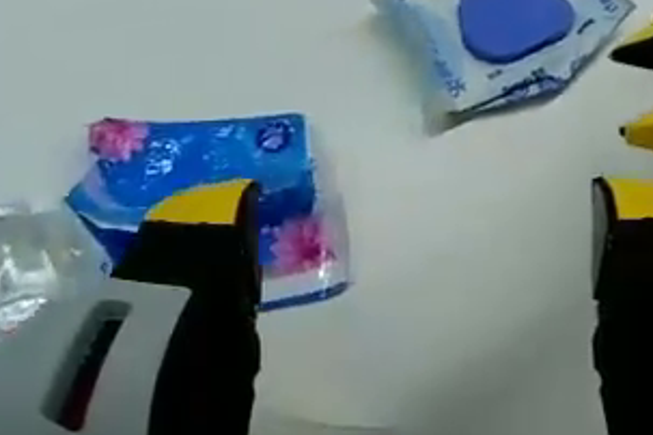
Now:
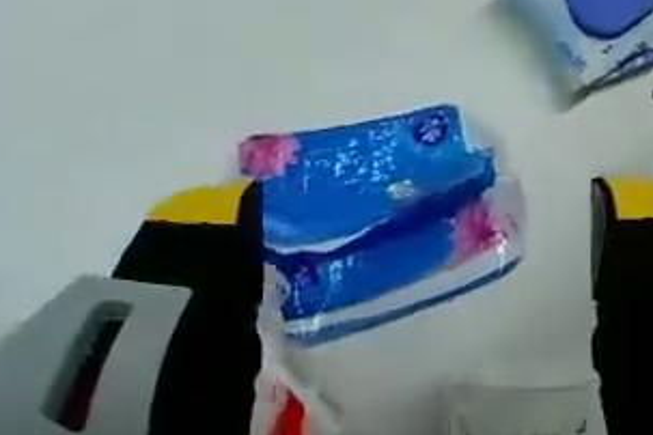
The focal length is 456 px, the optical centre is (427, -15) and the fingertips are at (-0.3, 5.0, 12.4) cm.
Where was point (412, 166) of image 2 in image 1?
[247, 170]
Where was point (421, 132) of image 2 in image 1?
[263, 137]
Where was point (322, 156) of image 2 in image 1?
[166, 147]
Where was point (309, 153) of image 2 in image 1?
[155, 143]
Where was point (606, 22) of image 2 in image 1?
[501, 45]
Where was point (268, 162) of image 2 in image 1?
[116, 145]
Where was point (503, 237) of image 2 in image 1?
[328, 259]
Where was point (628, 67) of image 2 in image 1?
[517, 95]
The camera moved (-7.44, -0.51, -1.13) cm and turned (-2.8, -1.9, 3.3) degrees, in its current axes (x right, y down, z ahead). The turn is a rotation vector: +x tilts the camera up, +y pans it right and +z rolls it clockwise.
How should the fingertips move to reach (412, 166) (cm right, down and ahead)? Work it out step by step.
In image 1: (247, 170)
Lens distortion: too large to triangulate
Depth ≈ 23.2 cm
Right of the camera ≈ -0.8 cm
Down from the camera ≈ 9.8 cm
Offset = (right, down, depth) - fingertips = (-0.8, 9.8, 23.2) - (-0.3, 5.0, 12.4) = (-0.5, 4.8, 10.8) cm
Between the fingers? no
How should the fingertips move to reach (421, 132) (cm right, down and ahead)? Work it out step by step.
In image 1: (263, 137)
Lens distortion: too large to triangulate
Depth ≈ 24.7 cm
Right of the camera ≈ -0.3 cm
Down from the camera ≈ 8.3 cm
Offset = (right, down, depth) - fingertips = (-0.3, 8.3, 24.7) - (-0.3, 5.0, 12.4) = (0.0, 3.3, 12.3) cm
Between the fingers? no
